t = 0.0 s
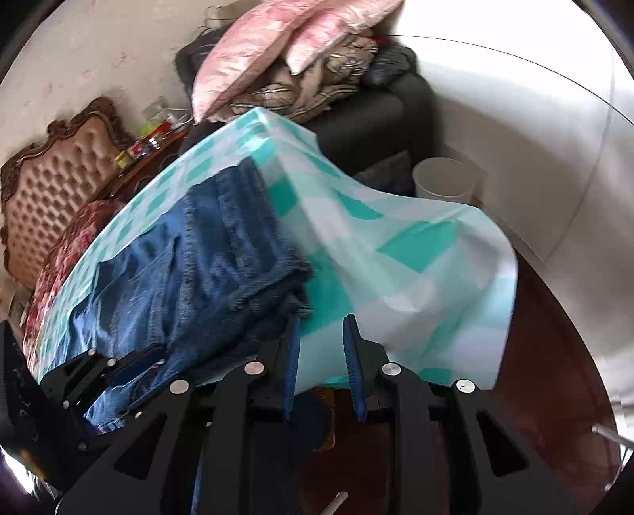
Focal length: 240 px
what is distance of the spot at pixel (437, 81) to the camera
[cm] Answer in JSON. {"result_cm": 58.7}
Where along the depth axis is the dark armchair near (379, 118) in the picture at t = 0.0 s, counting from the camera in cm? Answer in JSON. {"result_cm": 65.0}
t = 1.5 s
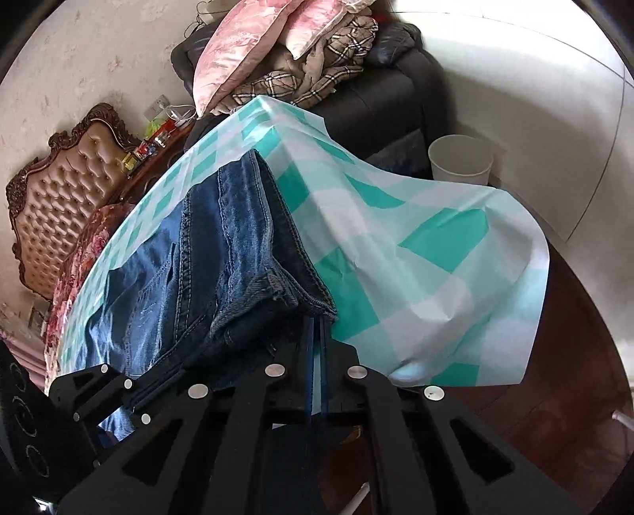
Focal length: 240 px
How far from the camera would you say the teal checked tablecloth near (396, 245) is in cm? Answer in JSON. {"result_cm": 16.5}
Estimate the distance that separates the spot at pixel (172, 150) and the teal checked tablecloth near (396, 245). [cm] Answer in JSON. {"result_cm": 119.0}
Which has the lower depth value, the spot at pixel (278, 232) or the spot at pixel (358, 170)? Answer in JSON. {"result": "spot at pixel (278, 232)"}
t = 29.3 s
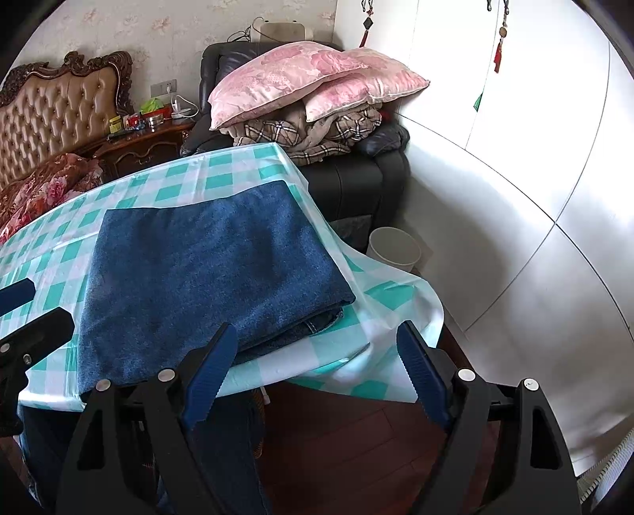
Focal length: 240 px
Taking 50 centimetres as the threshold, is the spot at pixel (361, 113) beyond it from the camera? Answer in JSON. {"result": true}
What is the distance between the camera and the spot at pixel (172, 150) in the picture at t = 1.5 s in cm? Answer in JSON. {"result_cm": 92.5}
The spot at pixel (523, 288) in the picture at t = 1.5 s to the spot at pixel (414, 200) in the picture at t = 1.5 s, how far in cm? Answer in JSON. {"result_cm": 13.3}
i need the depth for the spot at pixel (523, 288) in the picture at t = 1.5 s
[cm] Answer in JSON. {"result_cm": 15.3}
